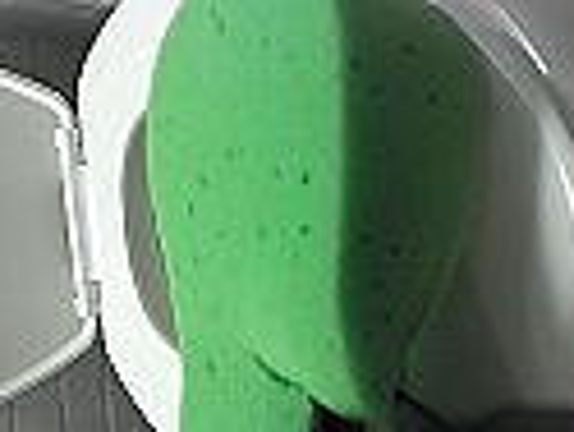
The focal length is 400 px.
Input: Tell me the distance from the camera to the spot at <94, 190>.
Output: 41.9 cm
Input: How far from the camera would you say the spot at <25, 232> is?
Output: 41.5 cm
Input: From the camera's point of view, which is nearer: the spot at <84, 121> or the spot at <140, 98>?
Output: the spot at <140, 98>
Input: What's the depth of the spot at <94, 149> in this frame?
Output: 41.1 cm
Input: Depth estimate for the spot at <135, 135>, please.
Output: 37.5 cm
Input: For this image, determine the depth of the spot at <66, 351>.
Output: 42.8 cm
